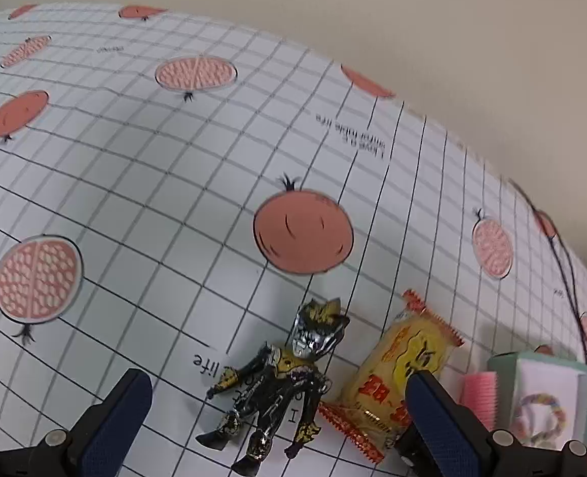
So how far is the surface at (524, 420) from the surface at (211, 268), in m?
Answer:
0.302
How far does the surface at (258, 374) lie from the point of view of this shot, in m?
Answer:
0.156
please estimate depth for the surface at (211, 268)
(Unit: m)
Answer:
0.180
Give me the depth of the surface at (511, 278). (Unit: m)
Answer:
0.257
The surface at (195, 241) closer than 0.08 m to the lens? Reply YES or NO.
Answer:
NO
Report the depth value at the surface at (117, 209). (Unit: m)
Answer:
0.179
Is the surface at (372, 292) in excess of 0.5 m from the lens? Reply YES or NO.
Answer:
NO
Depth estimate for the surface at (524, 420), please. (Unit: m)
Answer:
0.193
